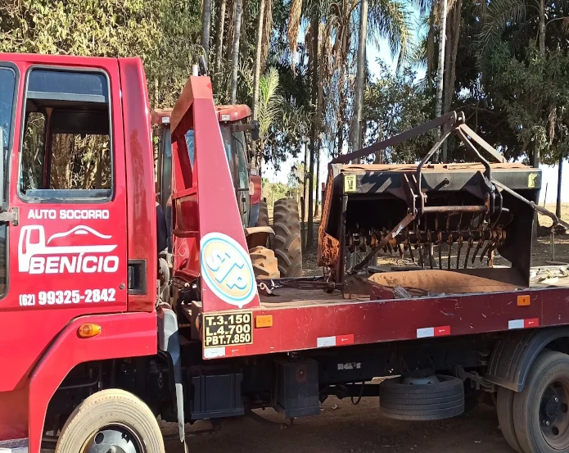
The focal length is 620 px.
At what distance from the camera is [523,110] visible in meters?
16.6

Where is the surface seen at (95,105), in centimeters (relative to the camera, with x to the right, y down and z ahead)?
(-112, -72, 379)

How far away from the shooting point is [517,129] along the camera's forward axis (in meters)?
16.9

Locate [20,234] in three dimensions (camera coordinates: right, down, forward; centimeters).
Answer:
(-141, 5, 341)

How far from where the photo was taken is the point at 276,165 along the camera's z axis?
23304mm

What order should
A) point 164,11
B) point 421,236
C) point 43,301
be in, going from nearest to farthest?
1. point 43,301
2. point 421,236
3. point 164,11

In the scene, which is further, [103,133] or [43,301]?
[103,133]

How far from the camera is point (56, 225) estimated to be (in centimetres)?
347

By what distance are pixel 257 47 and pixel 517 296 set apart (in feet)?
41.0

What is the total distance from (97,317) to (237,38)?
11.6 m

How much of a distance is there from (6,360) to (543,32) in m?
17.2

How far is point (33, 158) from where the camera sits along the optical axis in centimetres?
382

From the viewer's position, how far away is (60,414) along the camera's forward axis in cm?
381

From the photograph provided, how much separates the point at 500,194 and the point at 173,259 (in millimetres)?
2555

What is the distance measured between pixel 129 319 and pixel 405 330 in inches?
69.2

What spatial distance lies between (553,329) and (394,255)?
1.58 m

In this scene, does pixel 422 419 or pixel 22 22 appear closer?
pixel 422 419

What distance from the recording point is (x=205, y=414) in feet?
13.3

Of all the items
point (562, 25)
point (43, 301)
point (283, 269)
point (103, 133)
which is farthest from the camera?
point (562, 25)

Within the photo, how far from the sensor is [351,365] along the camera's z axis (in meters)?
4.45

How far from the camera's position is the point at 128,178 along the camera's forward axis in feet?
11.9

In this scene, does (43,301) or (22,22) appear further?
(22,22)

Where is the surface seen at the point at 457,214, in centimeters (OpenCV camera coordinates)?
(141, -10, 504)
